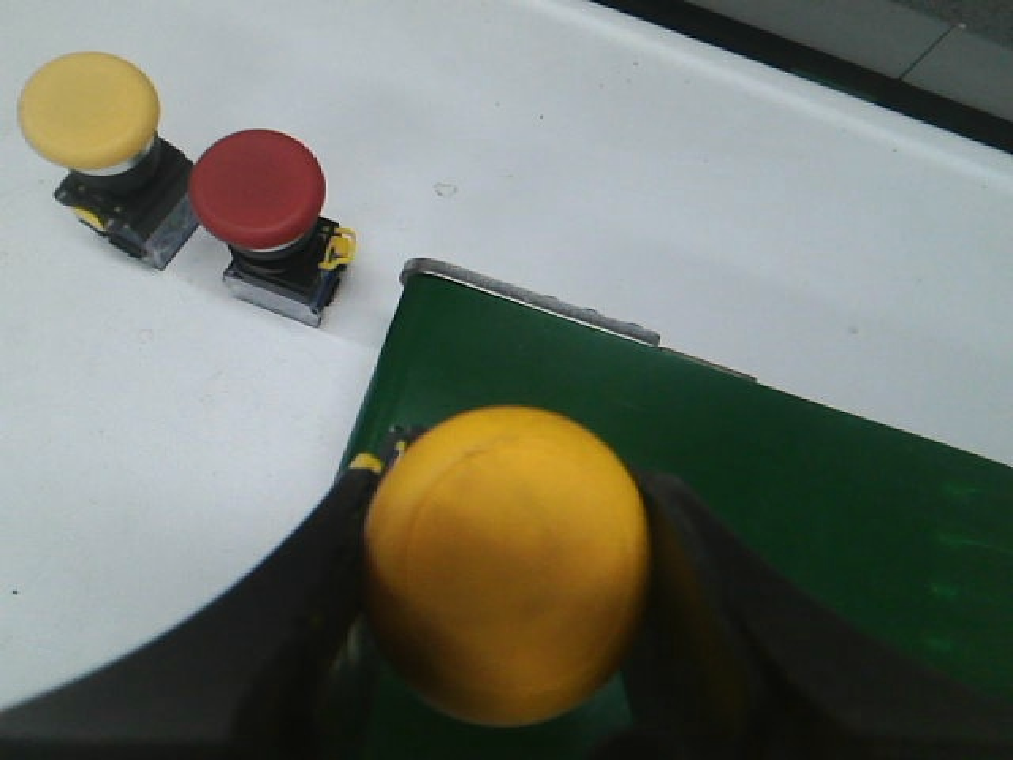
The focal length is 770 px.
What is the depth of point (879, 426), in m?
0.24
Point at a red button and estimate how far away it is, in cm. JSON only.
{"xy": [258, 186], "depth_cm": 22.6}
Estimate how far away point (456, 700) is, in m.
0.10
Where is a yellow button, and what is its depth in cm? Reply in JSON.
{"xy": [89, 103], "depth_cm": 22.7}
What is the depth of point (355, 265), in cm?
30.4
